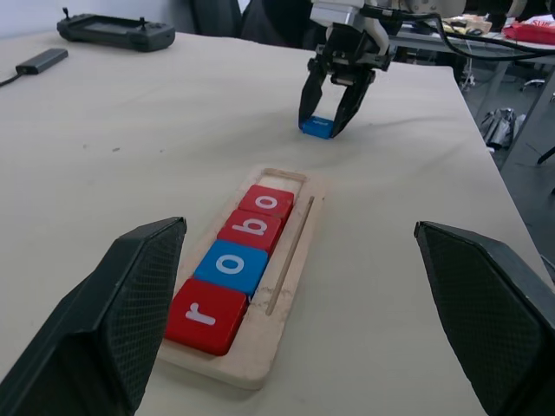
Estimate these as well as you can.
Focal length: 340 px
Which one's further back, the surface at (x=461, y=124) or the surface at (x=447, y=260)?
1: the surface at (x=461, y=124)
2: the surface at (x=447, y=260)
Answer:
1
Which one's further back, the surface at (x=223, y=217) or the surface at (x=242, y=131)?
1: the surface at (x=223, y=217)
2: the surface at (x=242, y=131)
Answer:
2
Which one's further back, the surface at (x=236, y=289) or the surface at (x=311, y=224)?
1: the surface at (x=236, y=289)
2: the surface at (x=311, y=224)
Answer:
2
